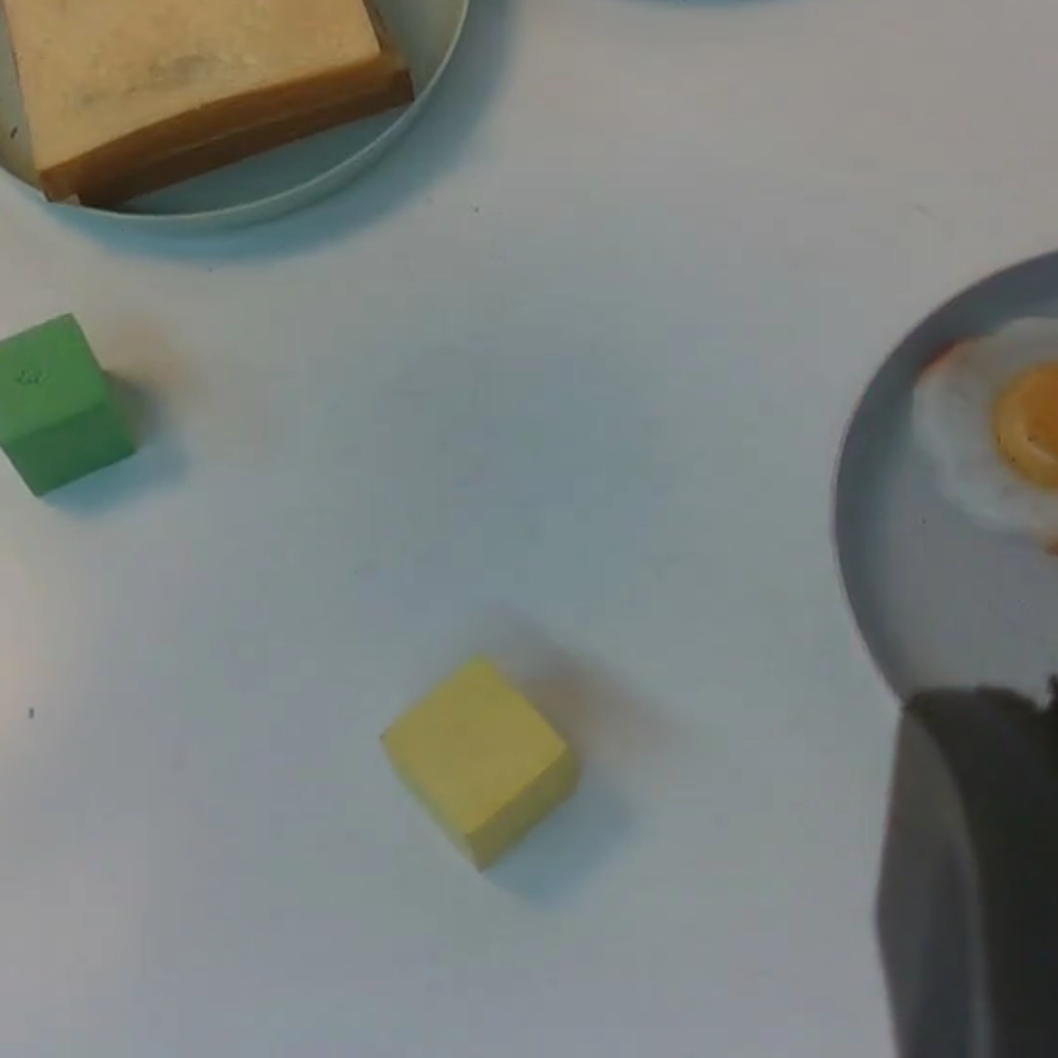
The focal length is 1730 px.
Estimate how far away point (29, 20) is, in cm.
57.9
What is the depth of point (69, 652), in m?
0.507
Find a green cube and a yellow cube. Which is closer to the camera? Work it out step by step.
Green cube: at (41, 382), depth ≈ 51.1 cm
Yellow cube: at (482, 755), depth ≈ 43.4 cm
Depths: 43.4 < 51.1
Closer to the camera: yellow cube
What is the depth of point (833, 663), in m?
0.467
